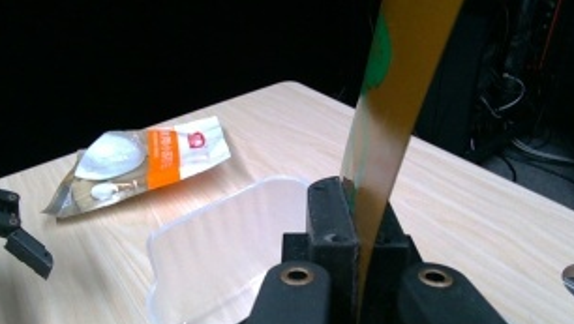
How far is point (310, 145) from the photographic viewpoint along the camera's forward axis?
548 mm

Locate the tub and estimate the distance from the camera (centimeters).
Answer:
[224,236], 32.3 centimeters

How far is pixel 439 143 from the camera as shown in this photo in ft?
4.847

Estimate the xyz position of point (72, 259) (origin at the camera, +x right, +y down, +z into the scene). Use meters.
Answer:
(-0.210, 0.096, 0.401)

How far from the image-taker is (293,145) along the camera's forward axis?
0.551 metres

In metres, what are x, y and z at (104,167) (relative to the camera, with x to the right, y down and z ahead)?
(-0.215, 0.007, 0.488)

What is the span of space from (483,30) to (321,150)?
949 mm

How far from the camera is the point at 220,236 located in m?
0.321

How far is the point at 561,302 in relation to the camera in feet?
1.036

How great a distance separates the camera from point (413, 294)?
64 millimetres

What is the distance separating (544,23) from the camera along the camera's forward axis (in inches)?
59.27

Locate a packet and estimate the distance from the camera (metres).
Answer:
[143, 167], 0.490 metres

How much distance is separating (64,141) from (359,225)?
95.4 centimetres

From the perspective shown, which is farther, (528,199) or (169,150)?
(169,150)

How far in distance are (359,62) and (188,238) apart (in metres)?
1.306

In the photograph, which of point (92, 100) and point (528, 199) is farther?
point (92, 100)

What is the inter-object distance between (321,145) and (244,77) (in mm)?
671

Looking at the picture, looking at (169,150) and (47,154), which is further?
(47,154)

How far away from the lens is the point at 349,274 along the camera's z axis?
0.075 m
